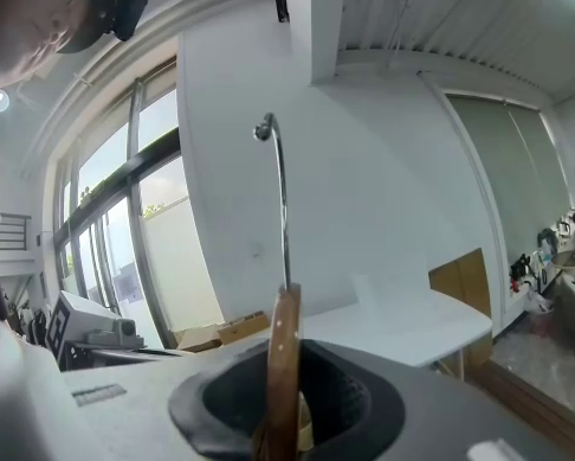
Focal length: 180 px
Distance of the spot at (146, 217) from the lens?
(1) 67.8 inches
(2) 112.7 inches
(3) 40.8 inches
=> 1
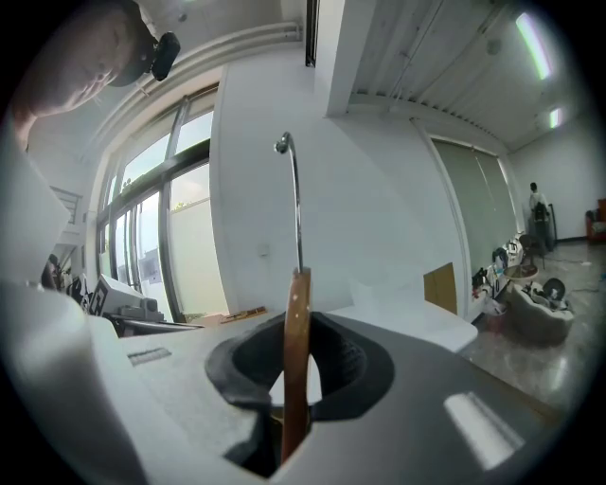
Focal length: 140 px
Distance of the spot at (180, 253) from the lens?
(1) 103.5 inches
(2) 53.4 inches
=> 2
